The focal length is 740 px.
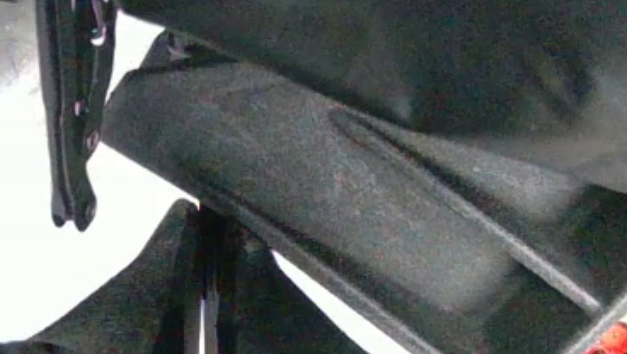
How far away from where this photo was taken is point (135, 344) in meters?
0.079

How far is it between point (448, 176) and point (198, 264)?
4.1 cm

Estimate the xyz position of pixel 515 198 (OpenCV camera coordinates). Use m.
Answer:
(0.031, 0.003, 0.119)

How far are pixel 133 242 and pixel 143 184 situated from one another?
0.022m

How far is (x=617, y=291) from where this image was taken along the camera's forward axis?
114 mm

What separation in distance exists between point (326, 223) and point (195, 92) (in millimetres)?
30

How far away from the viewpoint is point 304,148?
0.116 meters

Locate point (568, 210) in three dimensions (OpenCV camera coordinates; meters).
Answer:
(0.040, 0.005, 0.120)

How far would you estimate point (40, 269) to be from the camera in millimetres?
260

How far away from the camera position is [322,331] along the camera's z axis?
0.280ft

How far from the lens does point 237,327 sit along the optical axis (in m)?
0.086

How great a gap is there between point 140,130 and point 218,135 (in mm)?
13

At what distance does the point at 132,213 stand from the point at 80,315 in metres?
0.192

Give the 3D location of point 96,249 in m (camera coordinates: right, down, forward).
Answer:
(-0.081, 0.027, 0.269)

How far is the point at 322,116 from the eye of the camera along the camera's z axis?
114 millimetres

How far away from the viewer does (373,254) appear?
0.123 meters

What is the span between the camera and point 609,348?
0.400ft
